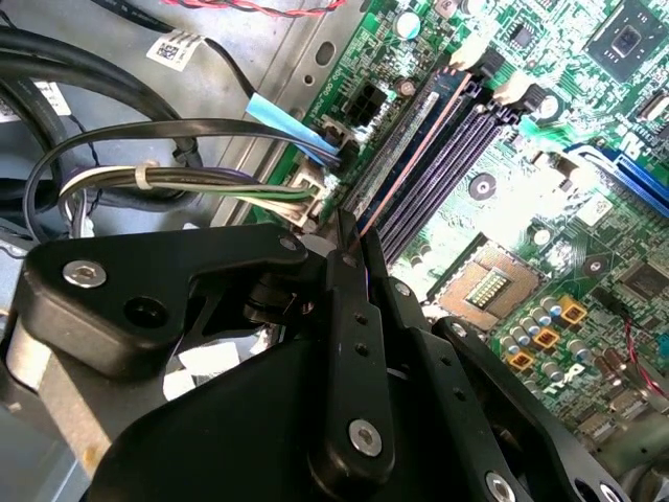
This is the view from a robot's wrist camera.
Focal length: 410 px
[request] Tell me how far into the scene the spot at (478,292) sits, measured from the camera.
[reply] 20.6cm
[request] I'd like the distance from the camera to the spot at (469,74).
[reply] 13.9cm
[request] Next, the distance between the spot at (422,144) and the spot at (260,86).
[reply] 7.1cm
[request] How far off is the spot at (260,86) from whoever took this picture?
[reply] 17.1cm
